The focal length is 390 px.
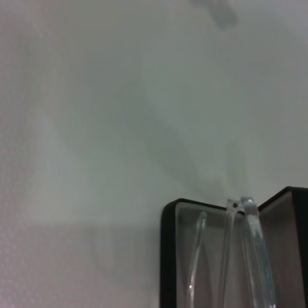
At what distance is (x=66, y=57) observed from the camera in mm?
252

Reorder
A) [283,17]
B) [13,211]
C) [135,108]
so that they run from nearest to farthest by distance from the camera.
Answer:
[13,211] < [135,108] < [283,17]

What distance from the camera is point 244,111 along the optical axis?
0.310 m

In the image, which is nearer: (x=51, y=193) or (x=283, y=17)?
(x=51, y=193)

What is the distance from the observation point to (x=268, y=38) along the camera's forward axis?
13.87 inches

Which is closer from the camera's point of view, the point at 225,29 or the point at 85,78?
the point at 85,78

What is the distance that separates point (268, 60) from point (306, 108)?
0.183 feet

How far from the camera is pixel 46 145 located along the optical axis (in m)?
0.230

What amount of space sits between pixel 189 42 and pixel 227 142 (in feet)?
0.277

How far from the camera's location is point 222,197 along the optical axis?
0.899 ft

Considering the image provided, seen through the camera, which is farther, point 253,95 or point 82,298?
point 253,95

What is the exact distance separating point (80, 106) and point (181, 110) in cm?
7.5

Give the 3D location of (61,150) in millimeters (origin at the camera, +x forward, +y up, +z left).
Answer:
(233, 2, 55)

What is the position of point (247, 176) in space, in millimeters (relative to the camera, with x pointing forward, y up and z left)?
(291, -17, -70)

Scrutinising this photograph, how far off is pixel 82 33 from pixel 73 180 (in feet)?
0.333

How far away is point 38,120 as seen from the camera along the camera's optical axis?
9.14 inches

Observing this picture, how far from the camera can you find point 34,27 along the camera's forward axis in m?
0.248

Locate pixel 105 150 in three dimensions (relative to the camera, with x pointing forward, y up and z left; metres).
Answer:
(0.246, 0.002, 0.031)

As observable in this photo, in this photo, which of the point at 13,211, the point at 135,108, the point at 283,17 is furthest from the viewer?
the point at 283,17

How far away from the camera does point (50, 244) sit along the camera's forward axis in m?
0.215

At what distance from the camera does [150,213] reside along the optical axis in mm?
247

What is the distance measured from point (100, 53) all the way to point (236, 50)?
124mm

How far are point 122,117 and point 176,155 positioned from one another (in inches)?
1.81
